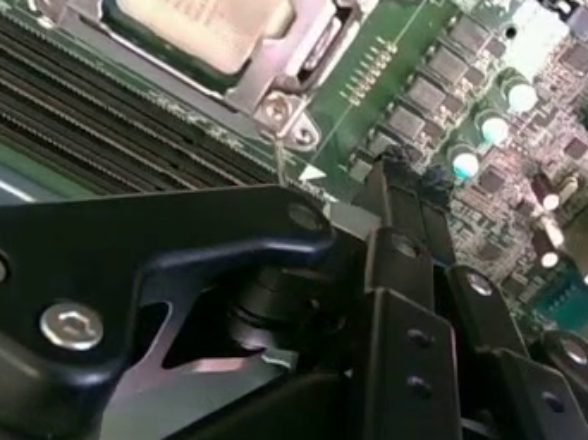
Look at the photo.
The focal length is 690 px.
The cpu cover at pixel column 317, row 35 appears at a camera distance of 0.19 metres.
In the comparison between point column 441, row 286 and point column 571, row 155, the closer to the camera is point column 441, row 286.
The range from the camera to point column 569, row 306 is 0.23 metres.
